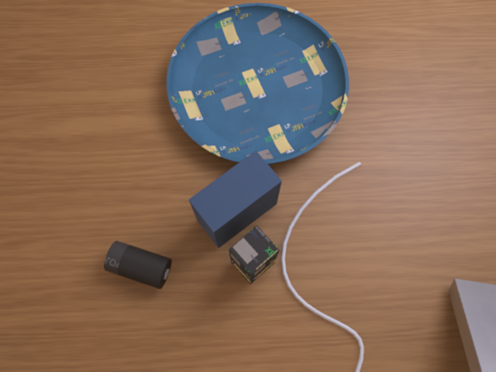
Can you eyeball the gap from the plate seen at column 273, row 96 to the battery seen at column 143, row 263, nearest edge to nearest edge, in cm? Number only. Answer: 12
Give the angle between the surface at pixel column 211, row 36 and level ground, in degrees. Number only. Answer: 30
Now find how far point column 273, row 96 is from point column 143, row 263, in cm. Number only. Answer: 25
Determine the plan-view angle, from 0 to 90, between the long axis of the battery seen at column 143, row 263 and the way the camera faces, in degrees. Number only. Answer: 72
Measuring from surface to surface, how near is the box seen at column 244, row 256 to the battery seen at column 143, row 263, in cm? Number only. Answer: 6
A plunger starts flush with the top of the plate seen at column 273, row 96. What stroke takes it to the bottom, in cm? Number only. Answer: 2
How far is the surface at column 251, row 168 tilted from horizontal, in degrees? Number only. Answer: 0
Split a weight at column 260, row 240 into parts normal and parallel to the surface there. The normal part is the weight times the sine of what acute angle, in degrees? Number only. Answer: 90
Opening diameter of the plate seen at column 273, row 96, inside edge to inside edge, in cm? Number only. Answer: 20
